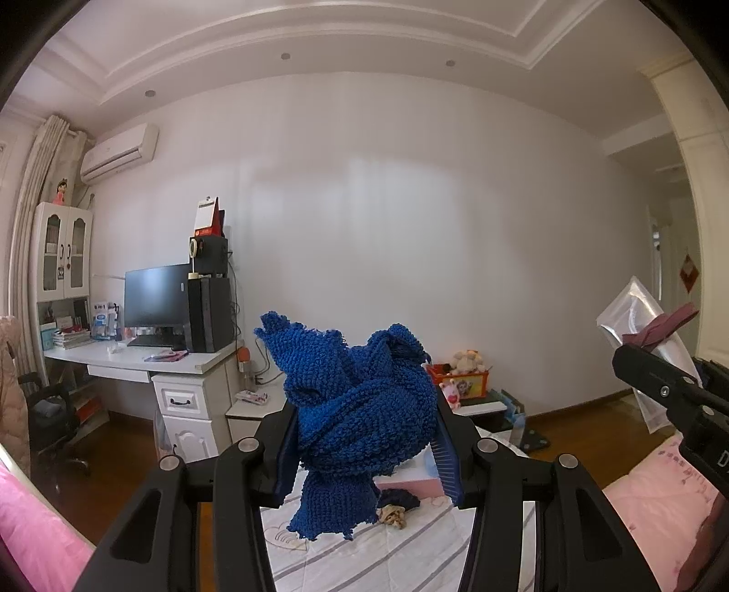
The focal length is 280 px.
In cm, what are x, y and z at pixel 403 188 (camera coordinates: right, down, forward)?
(22.8, -86.6, 174.7)

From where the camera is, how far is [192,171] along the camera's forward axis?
1595mm

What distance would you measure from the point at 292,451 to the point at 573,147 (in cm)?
312.5

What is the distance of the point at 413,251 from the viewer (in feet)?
5.914

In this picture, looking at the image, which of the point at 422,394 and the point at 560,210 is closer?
the point at 422,394

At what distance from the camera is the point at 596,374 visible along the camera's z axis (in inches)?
82.74

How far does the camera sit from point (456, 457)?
0.070 m

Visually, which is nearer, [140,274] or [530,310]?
[140,274]

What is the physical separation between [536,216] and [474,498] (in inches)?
93.08

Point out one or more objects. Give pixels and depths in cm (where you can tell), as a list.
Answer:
- white desk (150, 364): 114.3 cm
- pink quilt (660, 514)
- striped bed (410, 556): 27.2 cm
- bunched blue knitted scarf (355, 410): 8.5 cm

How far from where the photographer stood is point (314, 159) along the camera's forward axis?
5.486ft

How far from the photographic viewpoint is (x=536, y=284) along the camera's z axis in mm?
1914

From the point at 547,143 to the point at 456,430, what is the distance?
9.204 feet

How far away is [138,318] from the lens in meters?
1.505

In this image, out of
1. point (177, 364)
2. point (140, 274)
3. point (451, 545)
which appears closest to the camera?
point (451, 545)

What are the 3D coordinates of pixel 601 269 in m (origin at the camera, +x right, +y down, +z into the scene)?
(2.148, -0.458, 1.965)

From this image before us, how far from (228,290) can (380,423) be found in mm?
1781

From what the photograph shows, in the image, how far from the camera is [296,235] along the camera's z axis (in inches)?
67.73
